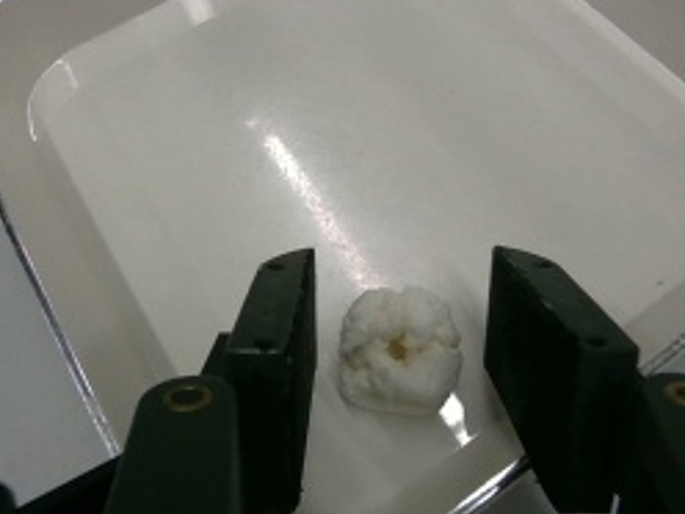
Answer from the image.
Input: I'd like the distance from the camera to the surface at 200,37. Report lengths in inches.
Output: Somewhere near 6.1 in.
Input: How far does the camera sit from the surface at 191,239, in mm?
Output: Depth: 128 mm.
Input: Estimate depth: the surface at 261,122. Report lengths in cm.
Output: That's 14.0 cm.
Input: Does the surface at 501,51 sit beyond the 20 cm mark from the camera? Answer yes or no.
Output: no
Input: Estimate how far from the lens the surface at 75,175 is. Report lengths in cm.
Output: About 13.7 cm from the camera.
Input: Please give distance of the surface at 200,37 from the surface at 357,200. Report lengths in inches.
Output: Straight line: 2.5 in.
